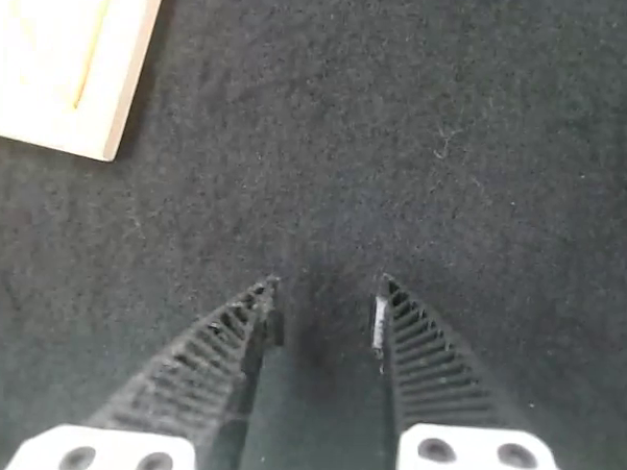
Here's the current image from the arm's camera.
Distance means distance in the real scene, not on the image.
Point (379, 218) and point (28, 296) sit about 10.7 cm from each other.
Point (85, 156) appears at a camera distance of 14.1 cm.
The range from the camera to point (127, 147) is 14.3 cm.
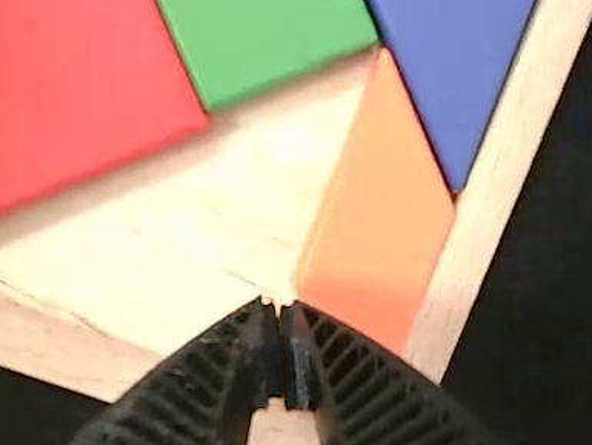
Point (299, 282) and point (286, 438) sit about 3.4 cm from each other.
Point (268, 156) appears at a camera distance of 14.3 cm.
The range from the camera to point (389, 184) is 13.8 cm.
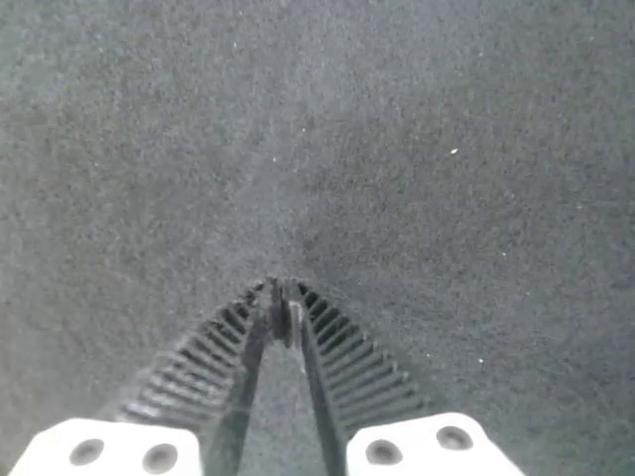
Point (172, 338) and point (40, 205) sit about 5.8 cm from each other.
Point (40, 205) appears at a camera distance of 14.0 cm.
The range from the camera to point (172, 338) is 14.3 cm.
